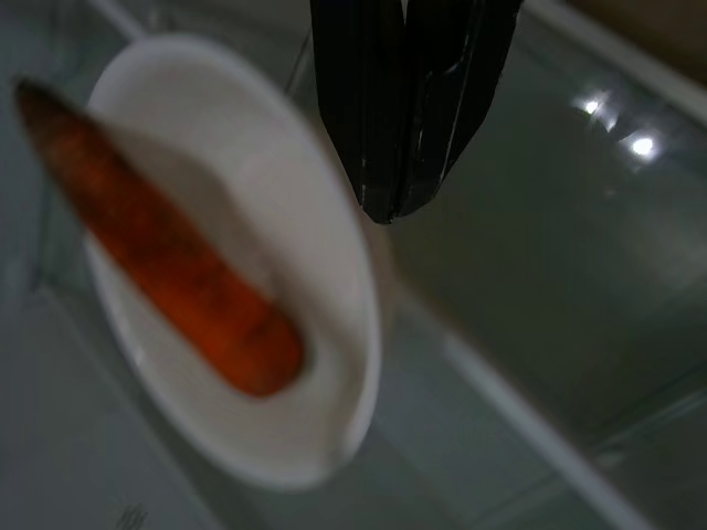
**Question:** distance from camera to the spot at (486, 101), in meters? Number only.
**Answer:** 0.071

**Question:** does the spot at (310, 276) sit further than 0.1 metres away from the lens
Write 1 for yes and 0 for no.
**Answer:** 1

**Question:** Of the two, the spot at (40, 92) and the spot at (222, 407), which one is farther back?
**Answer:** spot at (222, 407)

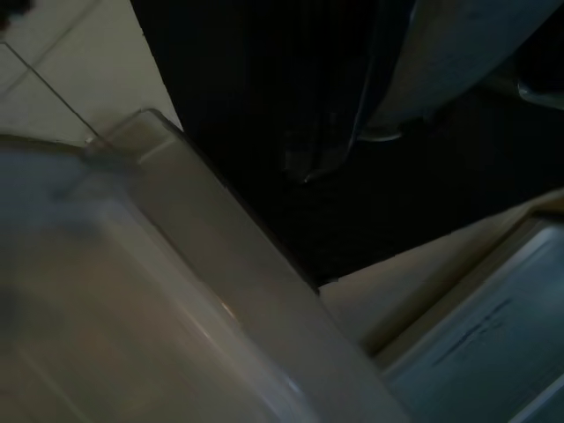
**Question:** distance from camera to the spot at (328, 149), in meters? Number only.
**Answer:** 0.081

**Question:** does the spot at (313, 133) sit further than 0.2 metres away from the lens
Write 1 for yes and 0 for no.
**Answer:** 0

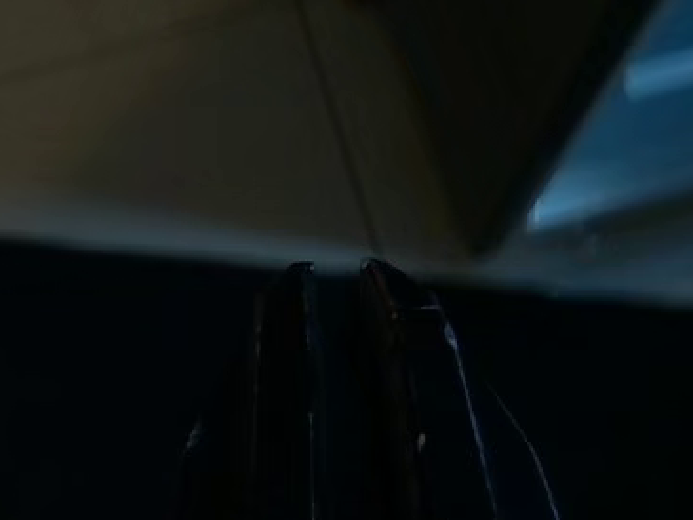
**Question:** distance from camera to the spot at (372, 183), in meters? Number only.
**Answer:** 0.743

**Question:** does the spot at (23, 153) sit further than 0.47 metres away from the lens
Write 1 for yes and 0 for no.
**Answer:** 1

